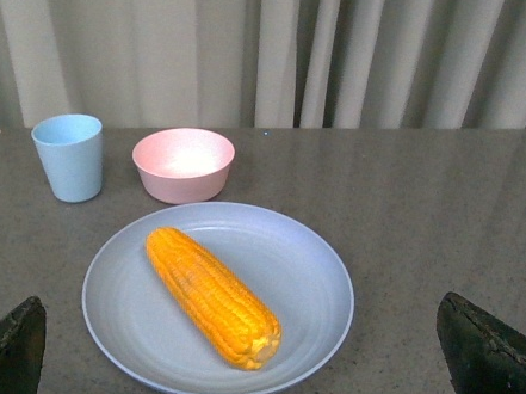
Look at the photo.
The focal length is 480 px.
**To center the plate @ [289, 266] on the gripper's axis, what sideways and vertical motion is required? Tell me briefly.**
The gripper should go 8 cm right and 21 cm down.

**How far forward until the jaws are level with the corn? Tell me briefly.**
19 cm.

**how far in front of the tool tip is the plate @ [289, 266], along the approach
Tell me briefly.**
Around 28 cm to go.

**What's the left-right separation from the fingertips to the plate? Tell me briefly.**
Probably 8 cm right.

